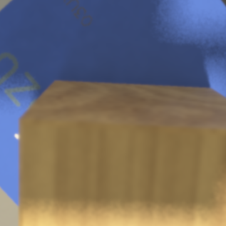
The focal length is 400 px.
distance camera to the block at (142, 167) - 0.076 meters
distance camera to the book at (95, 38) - 0.124 meters
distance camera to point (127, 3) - 0.122 meters
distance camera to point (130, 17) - 0.123 meters
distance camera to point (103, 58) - 0.125 meters
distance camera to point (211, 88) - 0.127 meters
